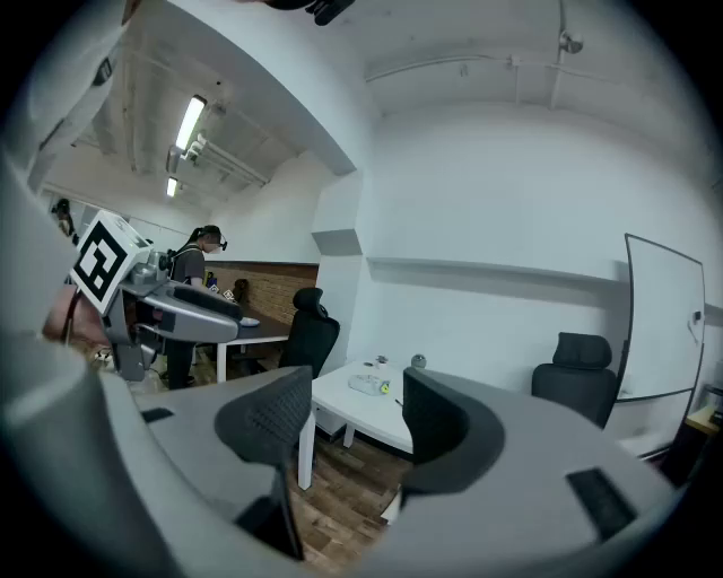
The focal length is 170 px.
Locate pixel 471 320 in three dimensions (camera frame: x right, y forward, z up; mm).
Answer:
(692, 951, -223)

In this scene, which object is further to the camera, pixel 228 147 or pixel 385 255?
pixel 228 147

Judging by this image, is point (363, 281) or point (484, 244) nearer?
point (484, 244)

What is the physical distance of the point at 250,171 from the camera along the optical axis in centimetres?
206.3

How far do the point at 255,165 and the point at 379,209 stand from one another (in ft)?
8.786

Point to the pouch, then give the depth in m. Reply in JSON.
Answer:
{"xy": [368, 386], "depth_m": 0.689}

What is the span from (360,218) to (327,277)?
0.514 metres

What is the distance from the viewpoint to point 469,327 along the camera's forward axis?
948 millimetres

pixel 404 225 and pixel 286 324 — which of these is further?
pixel 286 324

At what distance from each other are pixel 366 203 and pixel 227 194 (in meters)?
4.198

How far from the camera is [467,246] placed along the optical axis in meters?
0.892

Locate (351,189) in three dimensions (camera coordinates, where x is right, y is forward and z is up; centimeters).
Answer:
(-6.8, 114.7, 69.6)

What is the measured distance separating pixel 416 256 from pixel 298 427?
1.049 m

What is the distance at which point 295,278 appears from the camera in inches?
70.97

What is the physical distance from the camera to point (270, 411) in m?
0.069

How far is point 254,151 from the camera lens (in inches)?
79.55

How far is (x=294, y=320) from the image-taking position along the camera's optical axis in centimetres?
126.1

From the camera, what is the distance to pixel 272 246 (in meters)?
1.882
